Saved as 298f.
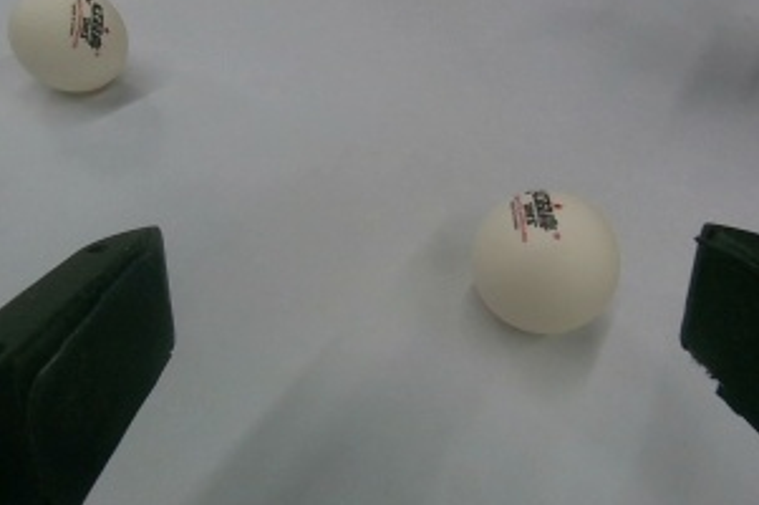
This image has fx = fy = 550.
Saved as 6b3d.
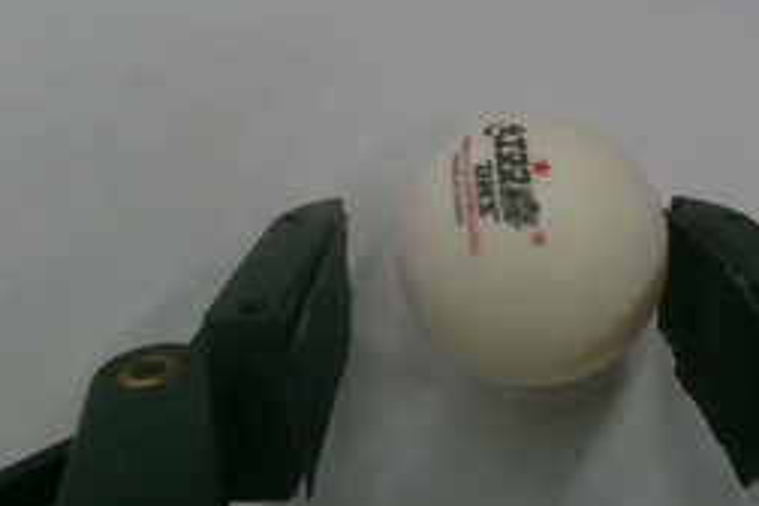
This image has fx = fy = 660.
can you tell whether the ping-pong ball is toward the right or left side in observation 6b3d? Right
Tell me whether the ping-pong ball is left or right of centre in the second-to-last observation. Right
